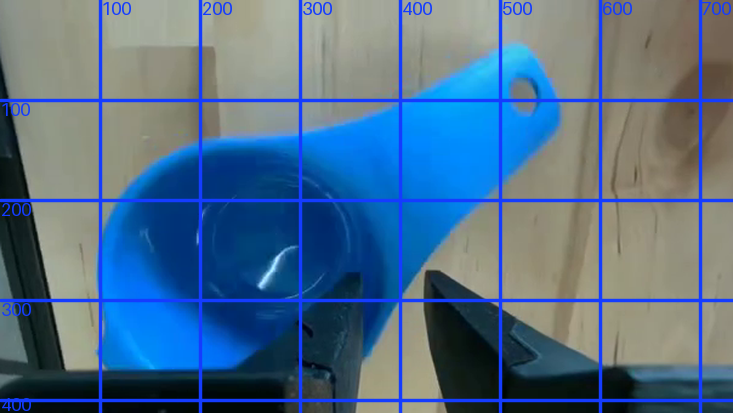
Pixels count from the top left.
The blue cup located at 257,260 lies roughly 6 centimeters from the fingertips.
